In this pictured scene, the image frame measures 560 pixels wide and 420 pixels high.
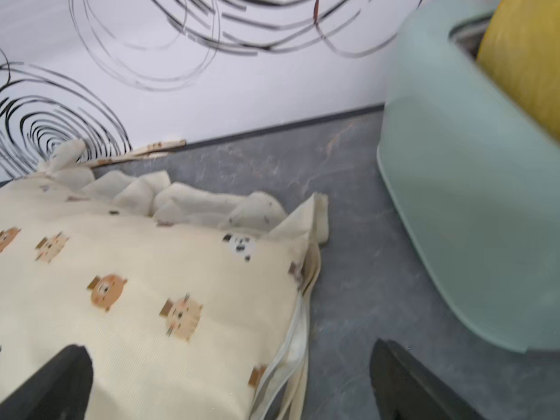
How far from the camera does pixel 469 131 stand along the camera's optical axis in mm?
195

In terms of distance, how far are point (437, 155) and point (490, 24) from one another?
82mm

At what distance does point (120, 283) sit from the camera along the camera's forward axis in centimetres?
24.2

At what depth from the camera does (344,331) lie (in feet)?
0.981

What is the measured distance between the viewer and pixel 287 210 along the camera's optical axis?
1.250 ft

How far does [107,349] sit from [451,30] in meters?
0.334

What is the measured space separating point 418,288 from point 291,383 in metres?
0.141

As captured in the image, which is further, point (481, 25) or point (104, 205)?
point (104, 205)

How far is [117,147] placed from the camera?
52.5cm

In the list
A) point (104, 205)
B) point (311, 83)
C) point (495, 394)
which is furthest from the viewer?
point (311, 83)

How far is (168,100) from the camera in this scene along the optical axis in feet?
1.491

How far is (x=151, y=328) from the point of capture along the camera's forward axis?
0.749 ft

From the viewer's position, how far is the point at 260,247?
0.923 ft

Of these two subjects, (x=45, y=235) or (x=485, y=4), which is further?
(x=45, y=235)

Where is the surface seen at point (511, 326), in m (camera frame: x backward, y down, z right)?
(-0.240, 0.072, 0.153)

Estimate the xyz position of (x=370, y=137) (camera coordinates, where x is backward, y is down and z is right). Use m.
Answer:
(-0.417, -0.091, 0.115)

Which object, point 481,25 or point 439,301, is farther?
point 439,301

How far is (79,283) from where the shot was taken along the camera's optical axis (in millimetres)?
240

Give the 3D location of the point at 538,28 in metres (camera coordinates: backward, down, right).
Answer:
(-0.186, -0.095, 0.141)

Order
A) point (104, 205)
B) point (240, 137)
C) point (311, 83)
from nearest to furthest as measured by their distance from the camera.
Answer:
point (104, 205)
point (311, 83)
point (240, 137)

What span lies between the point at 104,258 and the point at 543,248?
0.989ft

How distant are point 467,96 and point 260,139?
0.980 ft

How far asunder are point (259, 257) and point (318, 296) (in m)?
0.082
